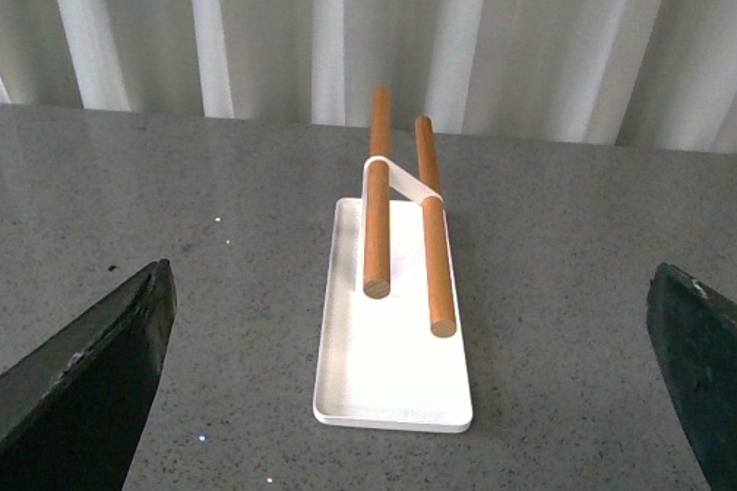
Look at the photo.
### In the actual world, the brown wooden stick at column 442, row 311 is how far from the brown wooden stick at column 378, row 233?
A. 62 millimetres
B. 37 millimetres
A. 62 millimetres

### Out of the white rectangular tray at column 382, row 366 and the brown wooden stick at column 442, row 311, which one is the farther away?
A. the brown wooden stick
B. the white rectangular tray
B. the white rectangular tray

